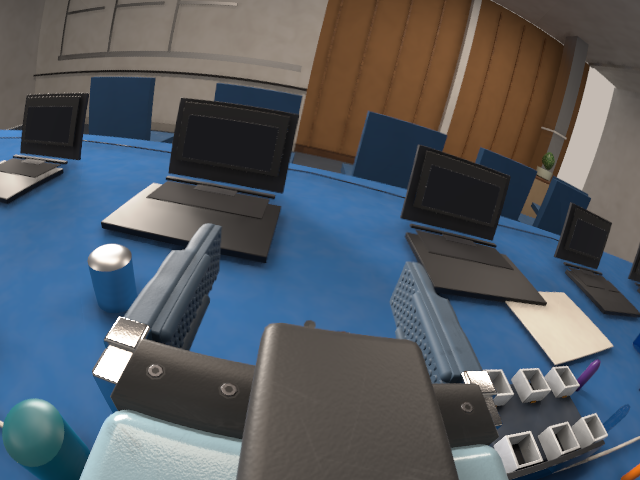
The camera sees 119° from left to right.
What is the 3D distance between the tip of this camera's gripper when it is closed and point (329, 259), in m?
0.410

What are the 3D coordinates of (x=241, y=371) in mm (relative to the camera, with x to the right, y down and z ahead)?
(-18, 31, 66)

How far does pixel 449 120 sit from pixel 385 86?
3.630ft

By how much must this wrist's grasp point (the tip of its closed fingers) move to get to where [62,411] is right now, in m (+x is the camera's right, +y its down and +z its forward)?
(-0.248, 0.154, 0.035)

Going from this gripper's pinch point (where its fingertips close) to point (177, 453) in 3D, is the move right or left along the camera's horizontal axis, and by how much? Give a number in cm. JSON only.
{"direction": "left", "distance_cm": 2.2}

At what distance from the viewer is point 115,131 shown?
154.9 cm

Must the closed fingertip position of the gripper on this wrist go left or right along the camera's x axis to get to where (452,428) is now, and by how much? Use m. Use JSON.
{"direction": "right", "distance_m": 0.037}

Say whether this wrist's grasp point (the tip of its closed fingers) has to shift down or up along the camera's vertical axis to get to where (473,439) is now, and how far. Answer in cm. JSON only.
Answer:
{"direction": "down", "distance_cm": 3.5}

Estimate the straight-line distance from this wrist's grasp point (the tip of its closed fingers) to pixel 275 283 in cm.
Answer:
32.1

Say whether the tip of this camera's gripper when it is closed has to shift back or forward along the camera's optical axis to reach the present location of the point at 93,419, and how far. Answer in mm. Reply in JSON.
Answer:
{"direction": "forward", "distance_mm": 45}

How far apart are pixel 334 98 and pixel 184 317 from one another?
4.673 m

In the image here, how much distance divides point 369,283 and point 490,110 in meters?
5.123

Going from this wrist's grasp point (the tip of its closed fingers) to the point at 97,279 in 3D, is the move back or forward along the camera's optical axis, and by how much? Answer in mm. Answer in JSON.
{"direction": "forward", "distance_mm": 141}

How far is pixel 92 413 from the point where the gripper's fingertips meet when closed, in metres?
0.270

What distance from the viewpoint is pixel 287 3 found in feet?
11.597

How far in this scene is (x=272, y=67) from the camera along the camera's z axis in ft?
13.166

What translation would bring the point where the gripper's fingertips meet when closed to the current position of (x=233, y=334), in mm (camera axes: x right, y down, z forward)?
(-102, 103, 200)

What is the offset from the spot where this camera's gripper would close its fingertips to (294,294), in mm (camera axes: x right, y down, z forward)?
(-34, 68, 297)

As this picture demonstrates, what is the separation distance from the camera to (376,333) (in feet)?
1.364

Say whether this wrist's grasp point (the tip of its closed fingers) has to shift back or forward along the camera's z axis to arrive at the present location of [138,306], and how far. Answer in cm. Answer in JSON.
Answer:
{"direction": "back", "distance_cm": 7.2}
